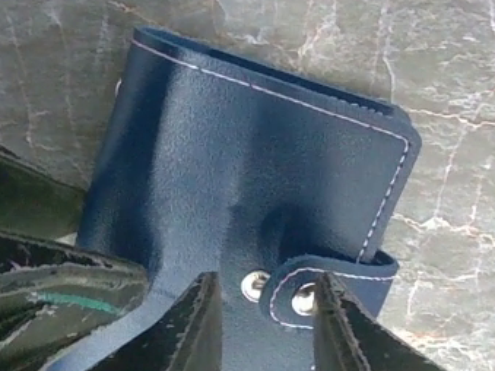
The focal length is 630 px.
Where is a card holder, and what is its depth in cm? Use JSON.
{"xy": [248, 178], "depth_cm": 15.5}
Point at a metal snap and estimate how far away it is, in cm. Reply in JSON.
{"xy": [253, 284], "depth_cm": 16.4}
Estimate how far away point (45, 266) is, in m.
0.115
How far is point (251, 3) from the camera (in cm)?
16.0
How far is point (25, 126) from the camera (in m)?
0.165
